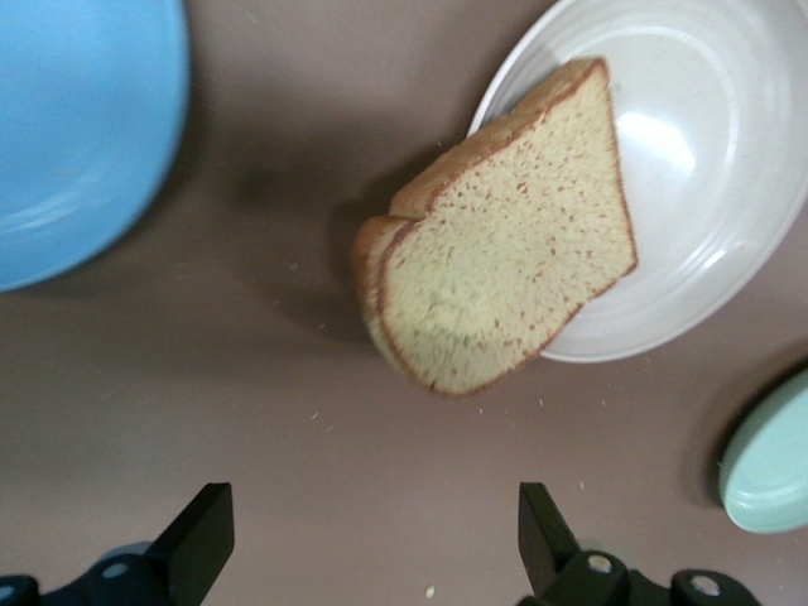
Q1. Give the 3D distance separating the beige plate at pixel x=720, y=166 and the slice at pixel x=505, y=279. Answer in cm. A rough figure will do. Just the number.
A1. 14

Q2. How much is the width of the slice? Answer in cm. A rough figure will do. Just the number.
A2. 14

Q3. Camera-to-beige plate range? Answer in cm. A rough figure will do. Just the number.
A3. 25

